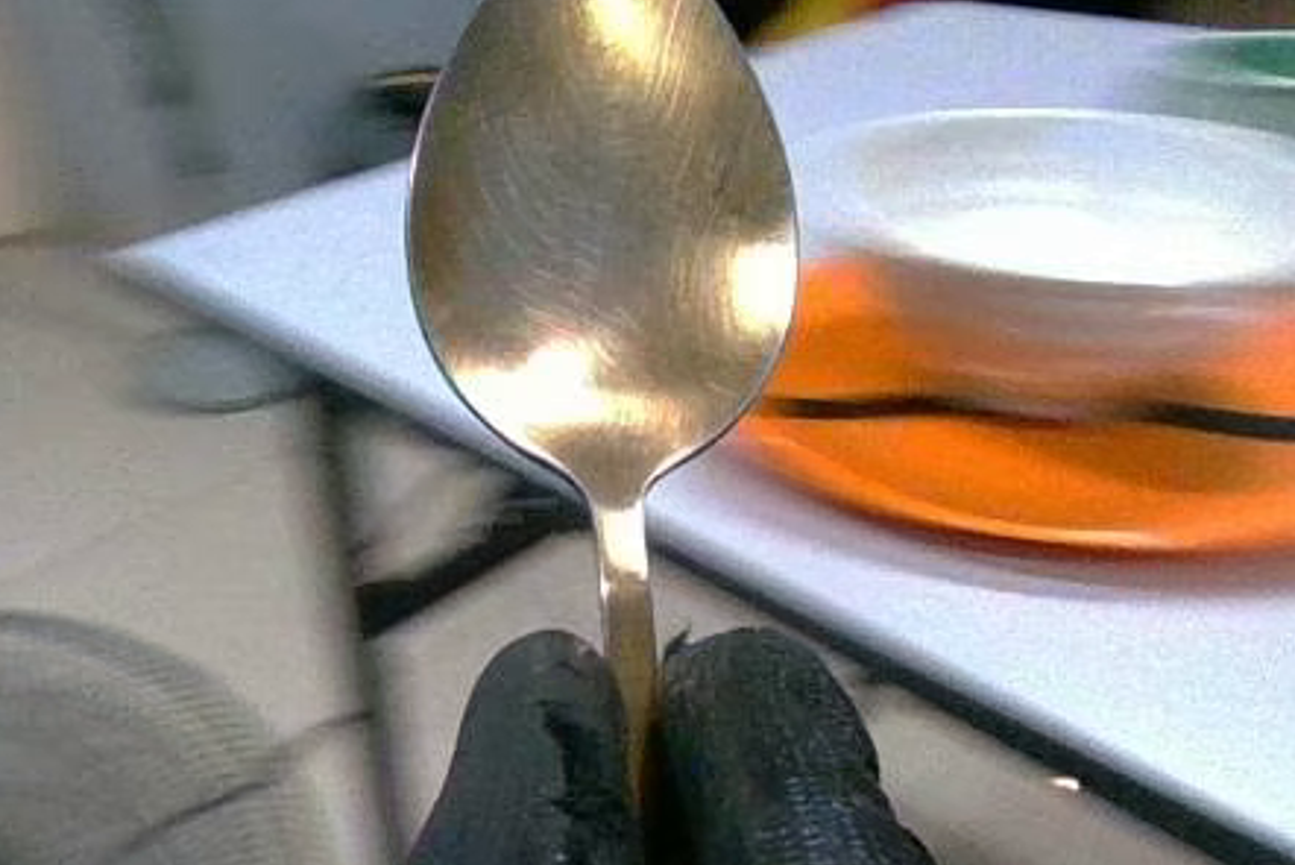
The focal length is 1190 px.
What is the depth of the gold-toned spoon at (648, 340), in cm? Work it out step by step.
Physical size ≈ 3.7 cm
Edges: (477, 416), (799, 274)
Size in the image = sqrt((799 - 477)^2 + (416 - 274)^2) = 352 px
Depth = focal length * physical size / size in the image = 1190 * 3.7 / 352 = 12.5 cm
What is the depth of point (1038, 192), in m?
0.372
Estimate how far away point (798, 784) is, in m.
0.072
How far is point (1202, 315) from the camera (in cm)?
29.4
